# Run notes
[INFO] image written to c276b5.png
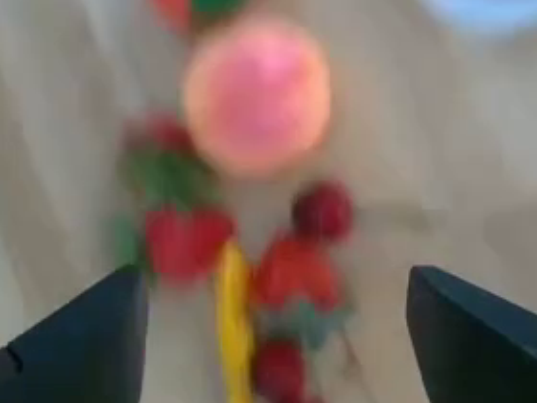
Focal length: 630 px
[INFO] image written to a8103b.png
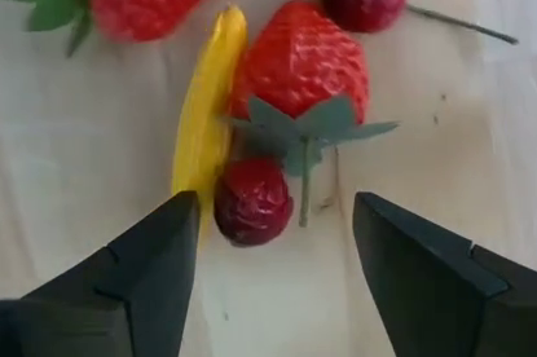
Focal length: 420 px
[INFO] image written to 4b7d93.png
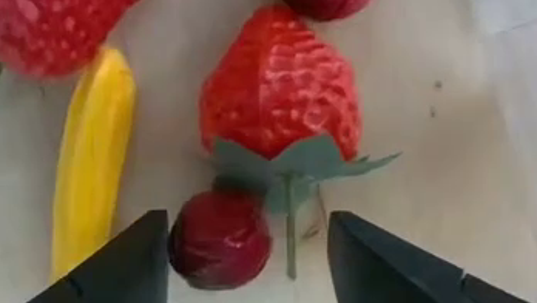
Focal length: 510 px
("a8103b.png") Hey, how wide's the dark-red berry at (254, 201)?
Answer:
0.018 m
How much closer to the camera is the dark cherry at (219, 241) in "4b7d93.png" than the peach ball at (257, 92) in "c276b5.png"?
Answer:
0.105 m
